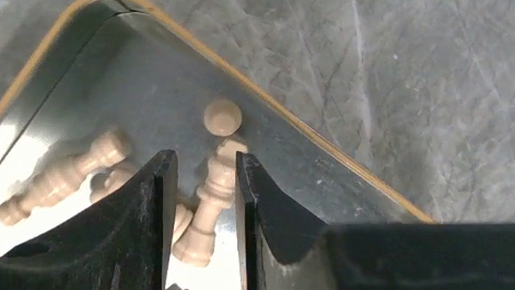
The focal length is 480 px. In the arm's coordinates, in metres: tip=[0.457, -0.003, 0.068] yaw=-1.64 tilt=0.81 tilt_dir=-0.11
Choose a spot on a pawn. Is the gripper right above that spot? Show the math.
Pawn: at (56, 184)
Spot straight below the gripper: (206, 142)
Error right in the image ≈ -0.062 m
Error up in the image ≈ -0.014 m
Image right, in the arm's axes = (cos(yaw), sin(yaw)) = (cos(-1.64), sin(-1.64)) = (-0.069, -0.998)
Image up, in the arm's axes = (-sin(yaw), cos(yaw)) = (0.998, -0.069)
Move = error right × image right + error up × image up = -0.062 × (-0.069, -0.998) + (-0.014) × (0.998, -0.069) = (-0.010, 0.063) m
New position = tip + move = (0.457, -0.003) + (-0.010, 0.063) = (0.447, 0.060) m
Distance to move = √((-0.010)² + 0.063²) = 0.064 m
Lined up (within 0.02 m)? 0.064 ≥ 0.02, so no
